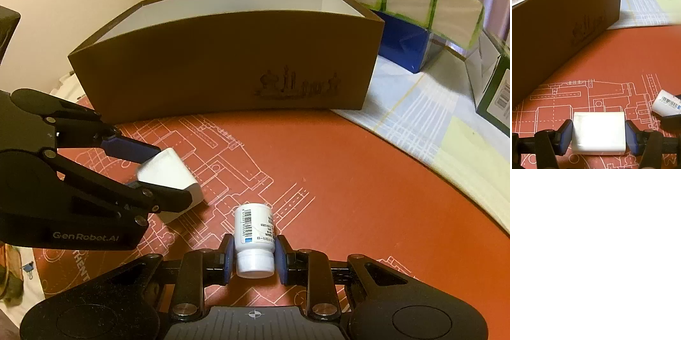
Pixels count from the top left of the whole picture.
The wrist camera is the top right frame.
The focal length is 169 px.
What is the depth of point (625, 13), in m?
0.323
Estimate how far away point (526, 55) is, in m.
0.179
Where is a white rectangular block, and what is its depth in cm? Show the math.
Position in the image: (598, 133)
Edge pixels: (598, 112), (598, 155)
Apparent size = 155 − 112 = 43 px
Real size ≈ 4.1 cm
Distance from the camera = focal length × real size ÷ apparent size = 169 × 4.1 ÷ 43 = 16.1 cm
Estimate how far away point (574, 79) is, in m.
0.233
